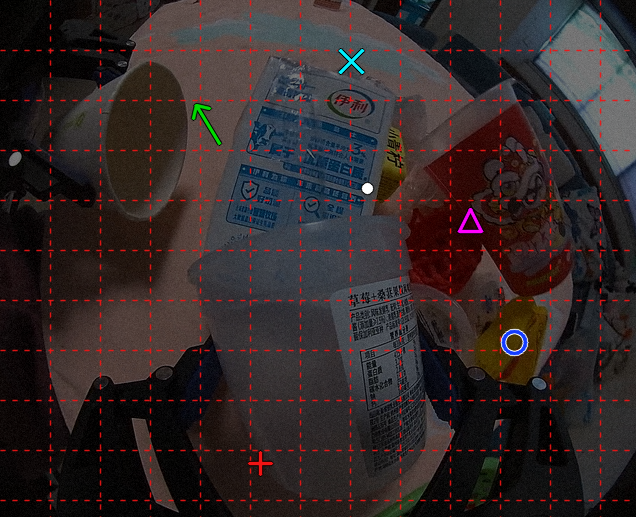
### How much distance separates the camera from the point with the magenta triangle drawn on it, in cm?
11.8

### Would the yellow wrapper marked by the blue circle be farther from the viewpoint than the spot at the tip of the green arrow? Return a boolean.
False

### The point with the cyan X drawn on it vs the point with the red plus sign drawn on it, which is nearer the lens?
point with the red plus sign drawn on it

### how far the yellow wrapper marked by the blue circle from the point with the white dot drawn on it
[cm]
14.2

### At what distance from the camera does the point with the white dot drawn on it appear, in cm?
8.0

